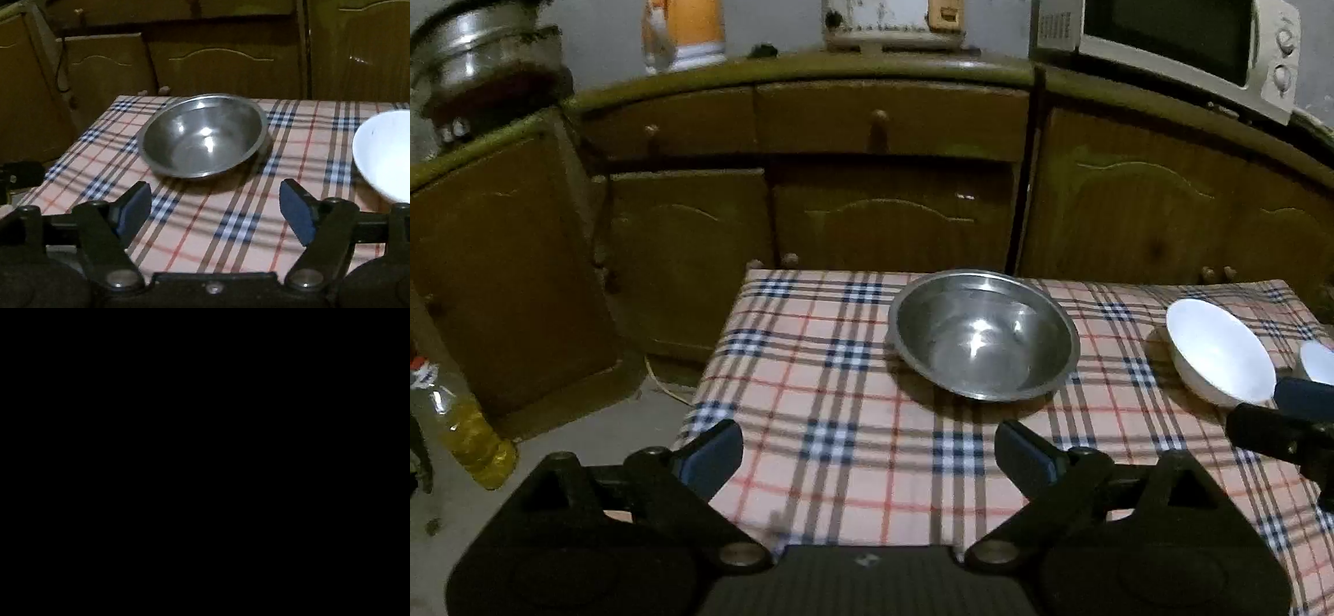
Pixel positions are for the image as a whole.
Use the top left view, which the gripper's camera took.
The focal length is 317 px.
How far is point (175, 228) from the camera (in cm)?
34.1
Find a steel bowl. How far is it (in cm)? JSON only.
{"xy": [202, 136], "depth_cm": 46.1}
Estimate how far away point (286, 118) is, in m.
0.480
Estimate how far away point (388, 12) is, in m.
0.491
